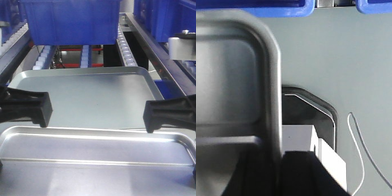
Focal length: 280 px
Find the depth of pixel column 280, row 111. [centimetres] Return JSON.
Answer: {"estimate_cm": 12.8}
Can you tell if pixel column 280, row 171 is more than 17 centimetres away from the camera? Return JSON.
Answer: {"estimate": false}
which is deeper pixel column 351, row 111 or pixel column 230, row 128
Return JSON.
Answer: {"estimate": "pixel column 351, row 111"}
Would you say pixel column 367, row 26 sits under 200 centimetres away from the camera? Return JSON.
Answer: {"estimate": true}
From where this photo was taken, how far away is pixel column 342, row 107 (centimetres)? Return JSON.
Answer: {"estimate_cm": 108.1}
Give me the depth of pixel column 289, row 115. [centimetres] Return JSON.
Answer: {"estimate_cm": 94.5}
